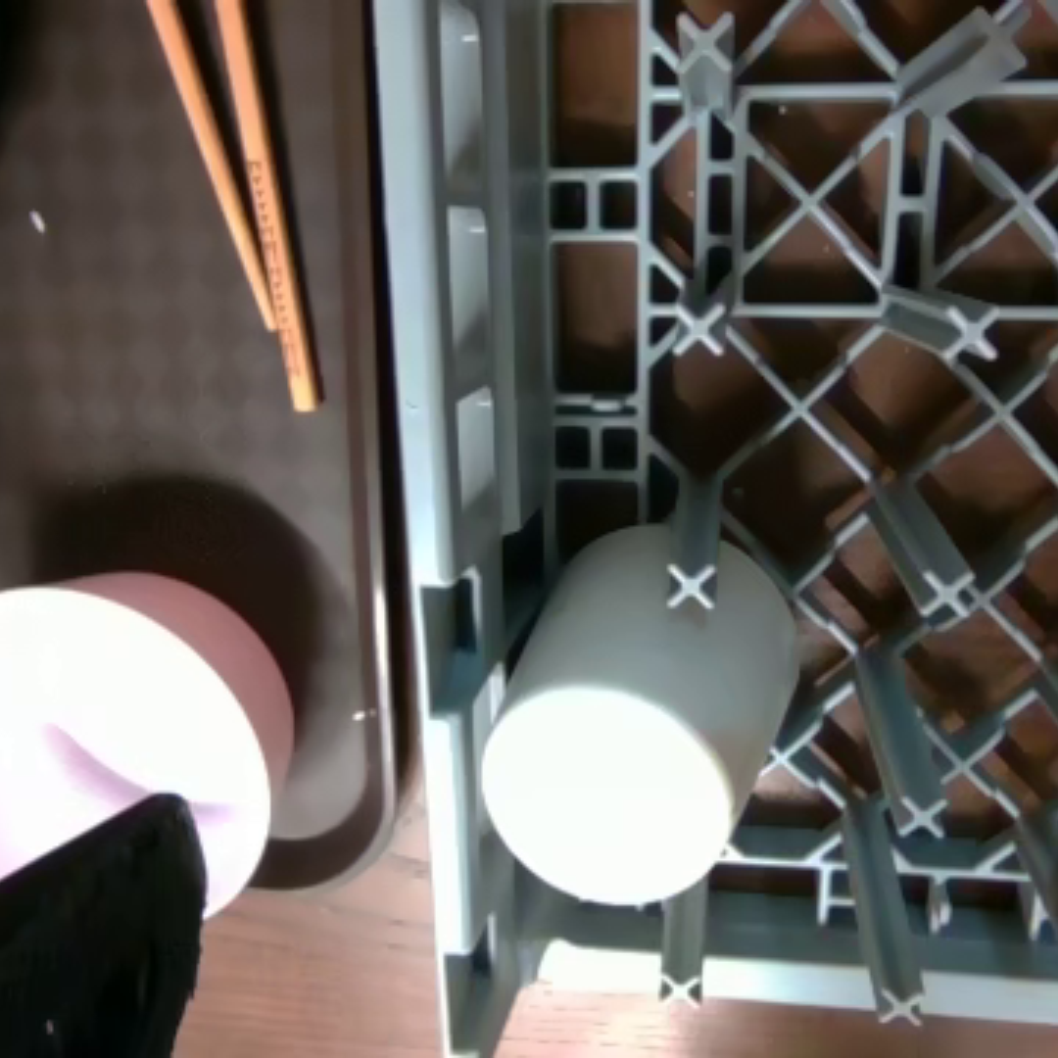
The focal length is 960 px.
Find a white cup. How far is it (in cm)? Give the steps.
Position in the image: (653, 686)
Edges: (563, 888), (688, 605)
Span in the image = sqrt((688 - 563)^2 + (888 - 605)^2) = 309 px
Physical span: about 7.1 cm
Depth = focal length * physical span / span in the image = 960 * 7.1 / 309 = 22.1 cm
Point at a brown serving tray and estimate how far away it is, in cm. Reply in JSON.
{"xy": [13, 424], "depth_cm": 31.0}
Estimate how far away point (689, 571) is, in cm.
22.4
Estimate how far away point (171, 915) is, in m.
0.091
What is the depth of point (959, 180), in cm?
25.0
